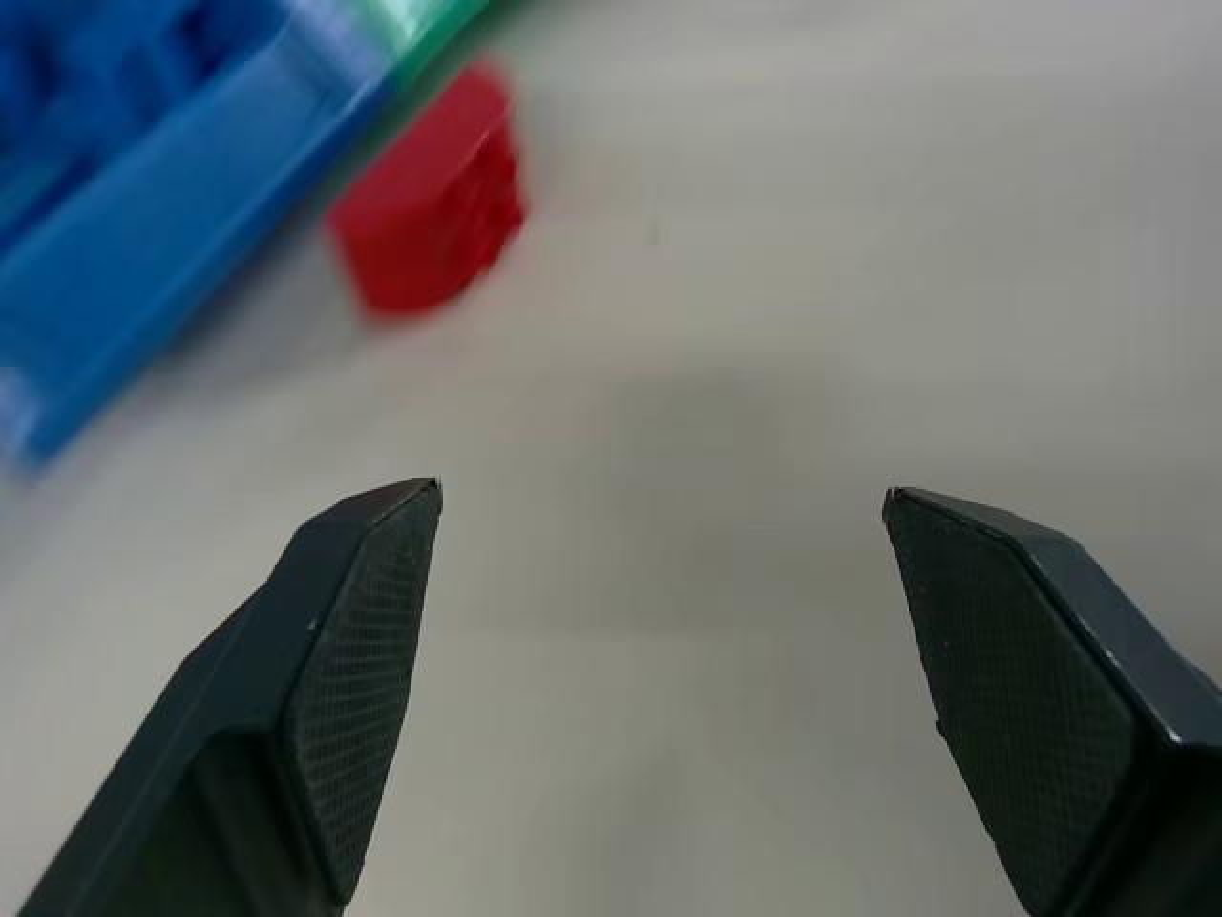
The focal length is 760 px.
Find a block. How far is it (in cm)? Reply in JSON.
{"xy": [430, 211], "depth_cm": 17.4}
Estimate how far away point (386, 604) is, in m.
0.079
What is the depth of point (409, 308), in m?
0.189
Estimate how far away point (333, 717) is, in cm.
6.5
